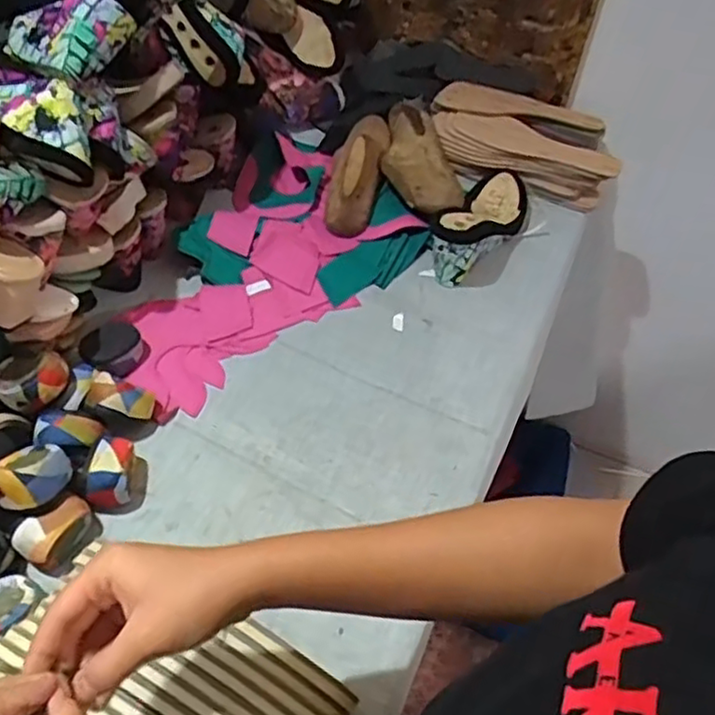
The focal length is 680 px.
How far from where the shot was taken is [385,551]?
0.380 metres

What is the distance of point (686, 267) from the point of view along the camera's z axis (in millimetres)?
1065

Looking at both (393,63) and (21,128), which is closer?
(21,128)

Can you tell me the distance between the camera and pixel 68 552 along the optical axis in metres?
0.599

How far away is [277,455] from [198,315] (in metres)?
0.203

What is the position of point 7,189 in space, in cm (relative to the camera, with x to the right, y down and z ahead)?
(-29.4, -14.1, 57.5)

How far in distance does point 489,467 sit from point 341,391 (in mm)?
176

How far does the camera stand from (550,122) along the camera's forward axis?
3.043 ft

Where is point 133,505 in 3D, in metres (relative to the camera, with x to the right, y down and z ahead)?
(-0.207, 0.137, 0.632)

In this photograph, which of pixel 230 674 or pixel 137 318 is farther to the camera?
pixel 137 318

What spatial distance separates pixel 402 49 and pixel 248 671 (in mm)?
873

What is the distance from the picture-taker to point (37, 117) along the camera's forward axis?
59.7 cm

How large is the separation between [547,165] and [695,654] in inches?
31.20

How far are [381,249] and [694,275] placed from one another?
1.814 feet

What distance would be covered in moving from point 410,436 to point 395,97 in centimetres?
57.3

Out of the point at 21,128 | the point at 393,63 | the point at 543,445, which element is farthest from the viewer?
the point at 543,445

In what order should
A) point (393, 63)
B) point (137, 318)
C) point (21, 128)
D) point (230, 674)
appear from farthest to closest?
1. point (393, 63)
2. point (137, 318)
3. point (21, 128)
4. point (230, 674)

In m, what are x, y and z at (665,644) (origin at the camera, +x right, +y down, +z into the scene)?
(0.093, 0.086, 0.205)

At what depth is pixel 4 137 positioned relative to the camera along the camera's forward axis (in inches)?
23.74

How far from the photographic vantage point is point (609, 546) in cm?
36.1

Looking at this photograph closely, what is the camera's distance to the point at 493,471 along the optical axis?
66.4 centimetres

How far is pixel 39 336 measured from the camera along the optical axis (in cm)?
67.5

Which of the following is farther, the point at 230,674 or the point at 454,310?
the point at 454,310
